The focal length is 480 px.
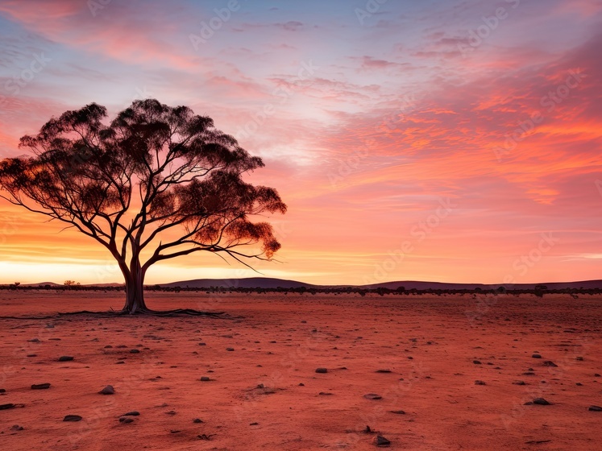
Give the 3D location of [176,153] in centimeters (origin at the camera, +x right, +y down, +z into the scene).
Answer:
(-810, -468, 3177)

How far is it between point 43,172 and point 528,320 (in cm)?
3061

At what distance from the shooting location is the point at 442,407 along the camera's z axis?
7738 millimetres

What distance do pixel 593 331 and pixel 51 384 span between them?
72.0ft

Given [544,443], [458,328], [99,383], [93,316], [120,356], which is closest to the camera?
[544,443]

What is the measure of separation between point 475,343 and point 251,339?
319 inches

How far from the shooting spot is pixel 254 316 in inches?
1277

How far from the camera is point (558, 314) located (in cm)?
3490

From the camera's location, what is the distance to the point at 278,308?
146 ft

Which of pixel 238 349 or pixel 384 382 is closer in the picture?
pixel 384 382

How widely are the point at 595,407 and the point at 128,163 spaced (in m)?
28.6

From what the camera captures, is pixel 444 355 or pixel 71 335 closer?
pixel 444 355

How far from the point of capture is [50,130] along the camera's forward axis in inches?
1211

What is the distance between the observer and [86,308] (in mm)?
41652

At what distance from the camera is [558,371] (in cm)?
1111

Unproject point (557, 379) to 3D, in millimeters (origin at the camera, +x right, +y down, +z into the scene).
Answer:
(5465, 3291, 10129)

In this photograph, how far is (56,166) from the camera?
30138 mm

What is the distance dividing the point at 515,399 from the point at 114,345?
12.1m

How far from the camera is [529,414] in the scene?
7304mm

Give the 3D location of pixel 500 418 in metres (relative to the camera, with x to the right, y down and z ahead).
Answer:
(2.97, 2.87, 7.09)

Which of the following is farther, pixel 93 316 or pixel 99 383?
pixel 93 316

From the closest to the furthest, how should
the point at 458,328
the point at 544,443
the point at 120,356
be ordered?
the point at 544,443 < the point at 120,356 < the point at 458,328

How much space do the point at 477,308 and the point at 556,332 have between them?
80.2ft
